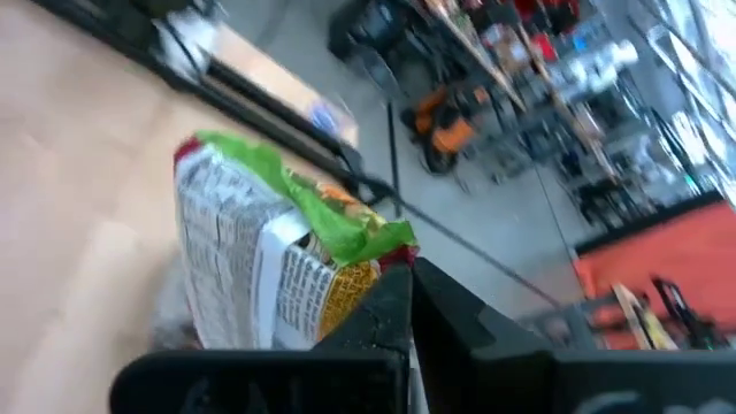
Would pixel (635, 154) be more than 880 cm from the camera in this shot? no
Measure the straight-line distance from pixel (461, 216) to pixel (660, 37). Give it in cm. roughly 316.4 cm
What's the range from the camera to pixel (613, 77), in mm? roughly 3007 mm
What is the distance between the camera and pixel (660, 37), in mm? roughly 3907 mm
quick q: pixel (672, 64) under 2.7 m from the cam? no
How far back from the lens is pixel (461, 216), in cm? roughly 298.2 cm
